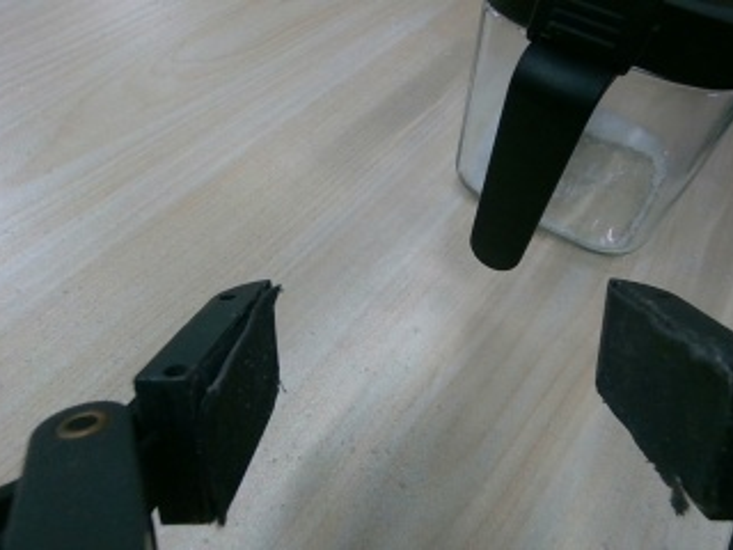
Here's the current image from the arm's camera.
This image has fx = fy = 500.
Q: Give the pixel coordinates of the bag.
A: not in the image
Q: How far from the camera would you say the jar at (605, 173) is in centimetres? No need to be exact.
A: about 14 centimeters
